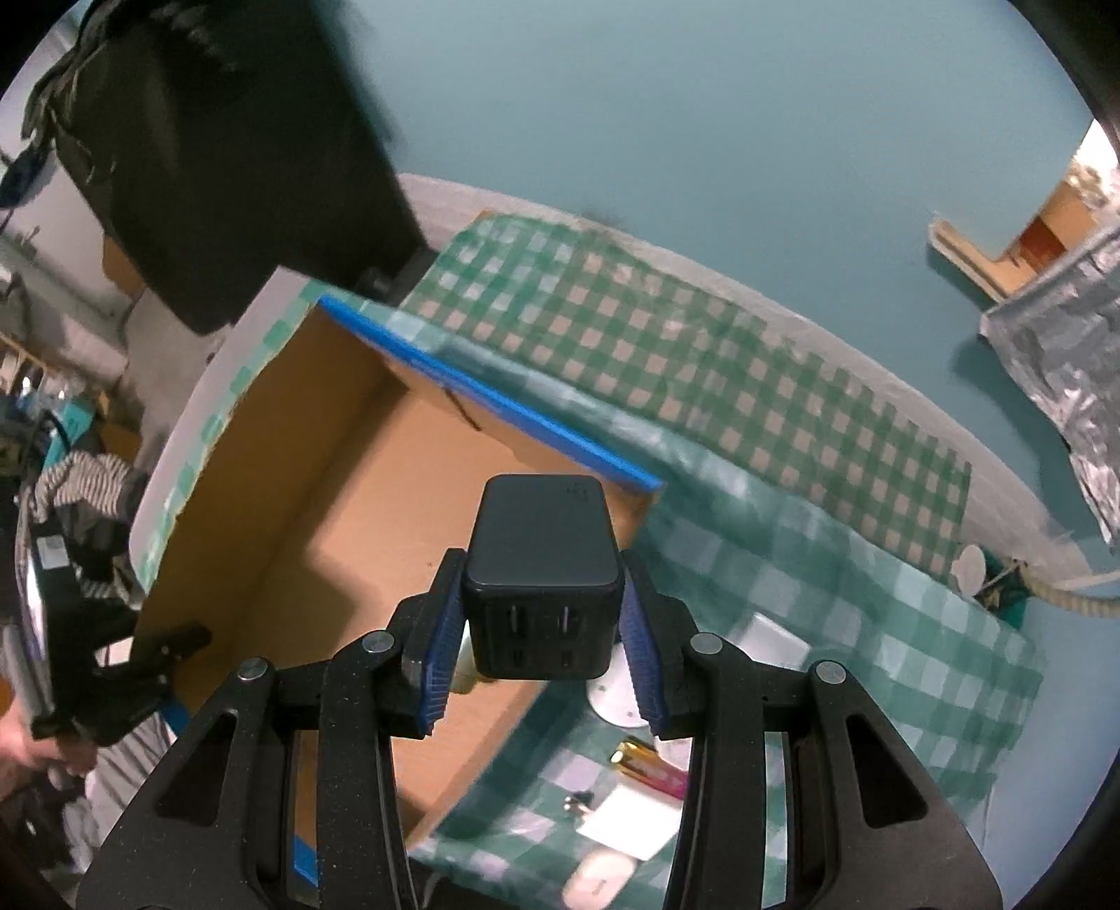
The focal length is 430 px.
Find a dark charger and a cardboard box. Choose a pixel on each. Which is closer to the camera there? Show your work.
Dark charger: pixel (542, 576), depth ≈ 9.2 cm
Cardboard box: pixel (351, 463), depth ≈ 31.3 cm
Comparison: 9.2 < 31.3
Closer: dark charger
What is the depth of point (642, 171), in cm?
54.3
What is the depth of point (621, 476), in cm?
18.9
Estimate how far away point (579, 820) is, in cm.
21.5
